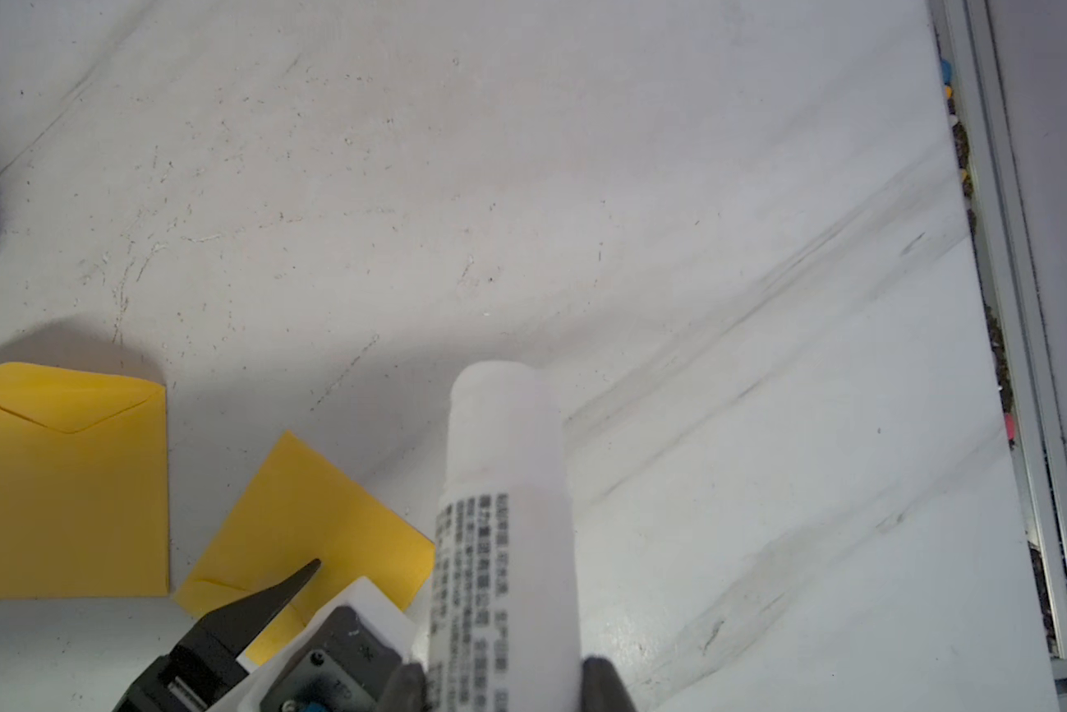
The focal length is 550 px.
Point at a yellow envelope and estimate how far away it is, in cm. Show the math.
Pixel: (73, 444)
Endpoints: (63, 369), (67, 596)
Size in pixels = √((67 − 63)² + (596 − 369)²) = 227 px
True size ≈ 12.1 cm
Depth = focal length × true size / size in pixels = 550 × 12.1 / 227 = 29.3 cm
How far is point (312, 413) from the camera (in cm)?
31.2
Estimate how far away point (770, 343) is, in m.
0.307
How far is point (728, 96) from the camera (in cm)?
30.7
